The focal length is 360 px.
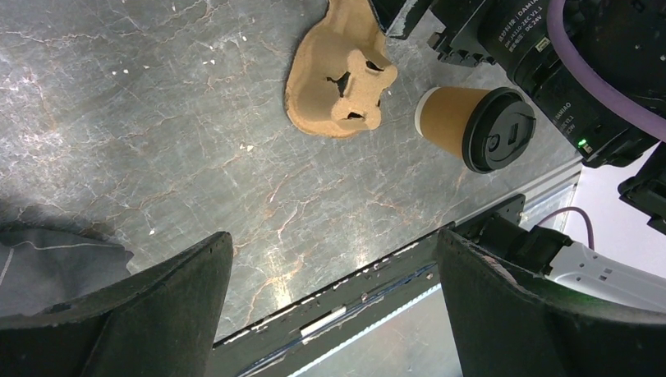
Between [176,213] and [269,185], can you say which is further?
[269,185]

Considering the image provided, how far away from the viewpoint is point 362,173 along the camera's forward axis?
1.338 ft

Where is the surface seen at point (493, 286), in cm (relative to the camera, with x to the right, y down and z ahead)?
(4.2, 2.6, 9.3)

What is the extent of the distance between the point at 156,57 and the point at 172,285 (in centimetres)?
21.8

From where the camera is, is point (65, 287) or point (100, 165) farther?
point (100, 165)

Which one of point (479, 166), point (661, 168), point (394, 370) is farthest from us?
point (394, 370)

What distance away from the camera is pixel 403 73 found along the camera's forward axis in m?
0.382

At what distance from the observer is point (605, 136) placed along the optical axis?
0.578ft

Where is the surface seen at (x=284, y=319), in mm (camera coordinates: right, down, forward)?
(-60, 162, 435)

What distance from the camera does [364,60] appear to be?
11.63 inches

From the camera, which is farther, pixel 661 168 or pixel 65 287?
pixel 65 287

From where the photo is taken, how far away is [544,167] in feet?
2.101

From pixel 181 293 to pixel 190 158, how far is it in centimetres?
21.9

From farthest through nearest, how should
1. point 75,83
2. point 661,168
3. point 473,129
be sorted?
point 473,129 → point 75,83 → point 661,168

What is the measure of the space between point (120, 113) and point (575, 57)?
28.3 cm

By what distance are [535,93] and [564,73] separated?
2.0 cm

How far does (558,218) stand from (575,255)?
348 mm

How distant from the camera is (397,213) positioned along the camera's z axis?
0.468 meters

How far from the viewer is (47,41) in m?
0.223

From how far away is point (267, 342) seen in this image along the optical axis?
432 millimetres

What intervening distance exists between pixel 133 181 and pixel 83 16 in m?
0.117

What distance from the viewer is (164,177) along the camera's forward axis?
29.2 centimetres

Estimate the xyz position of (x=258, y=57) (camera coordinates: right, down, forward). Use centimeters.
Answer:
(-6.2, -10.8, 29.4)
